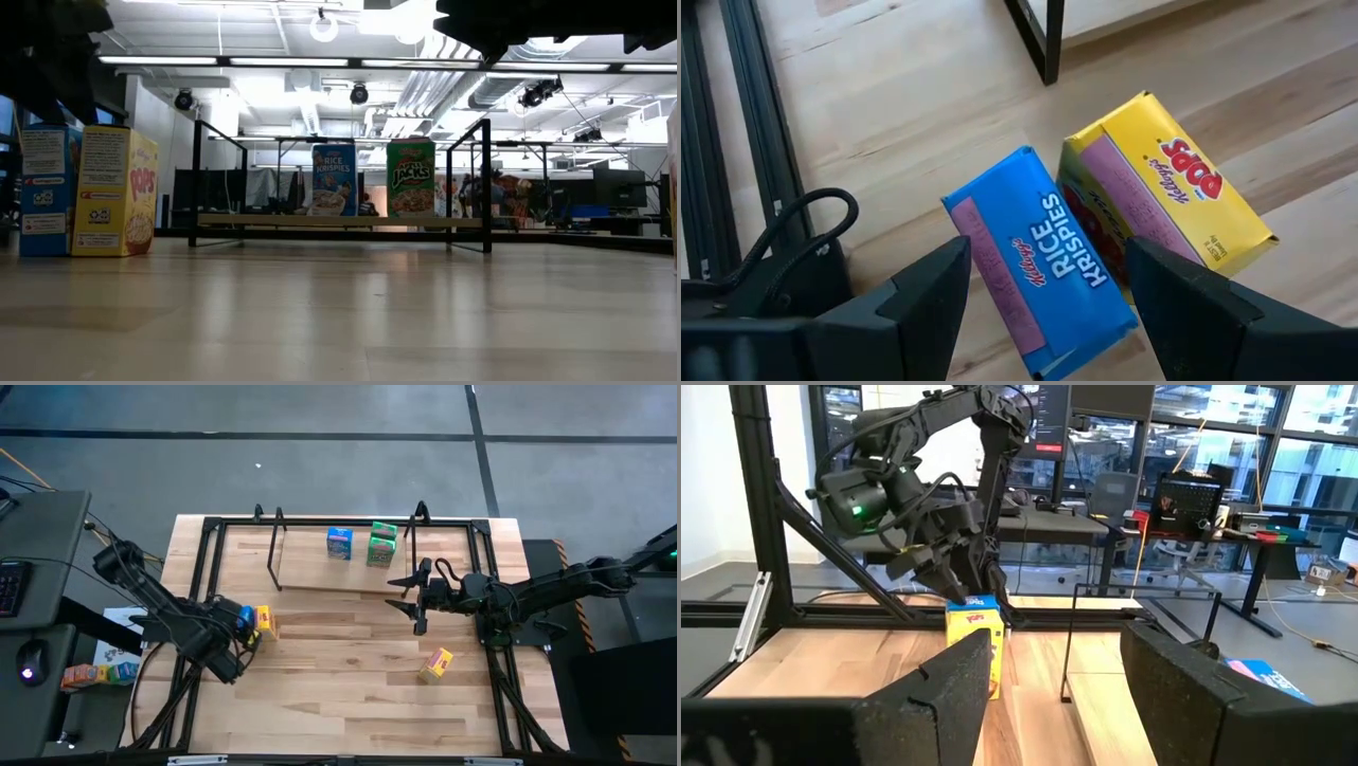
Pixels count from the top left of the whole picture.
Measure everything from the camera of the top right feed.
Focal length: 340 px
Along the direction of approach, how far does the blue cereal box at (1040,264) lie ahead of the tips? 0.9 centimeters
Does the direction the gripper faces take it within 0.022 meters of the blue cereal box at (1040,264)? yep
